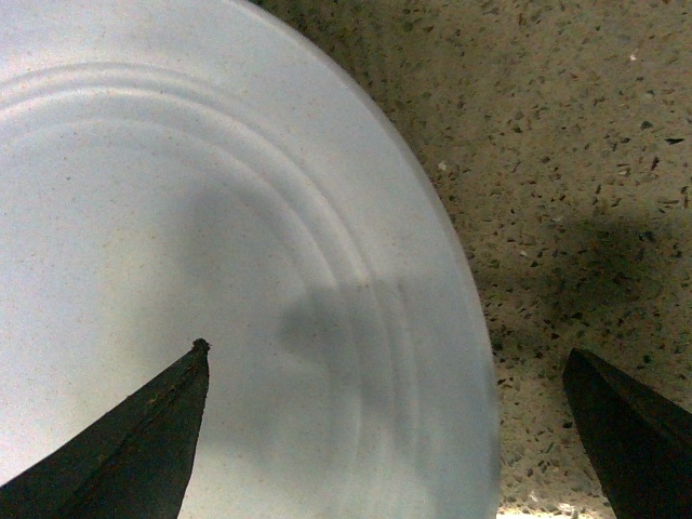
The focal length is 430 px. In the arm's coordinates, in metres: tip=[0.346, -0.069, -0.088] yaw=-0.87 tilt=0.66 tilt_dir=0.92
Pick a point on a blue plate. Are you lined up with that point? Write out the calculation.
Blue plate: pixel (196, 249)
Where the gripper would land if lowered vertically: (382, 358)
Offset right in the picture ~ -0.051 m
Offset up in the picture ~ 0.028 m
Picture right, in the arm's axes = (cos(yaw), sin(yaw)) = (cos(-0.87), sin(-0.87)) = (0.645, -0.764)
Picture up, in the arm's axes = (-sin(yaw), cos(yaw)) = (0.764, 0.645)
Move = offset right * picture right + offset up * picture up = -0.051 * (0.645, -0.764) + 0.028 * (0.764, 0.645) = (-0.012, 0.057) m
Target = tip + move = (0.346, -0.069) + (-0.012, 0.057) = (0.334, -0.012) m
Distance to move = sqrt((-0.012)**2 + 0.057**2) = 0.058 m
Lined up (within 0.02 m)? 0.058 >= 0.02, so no
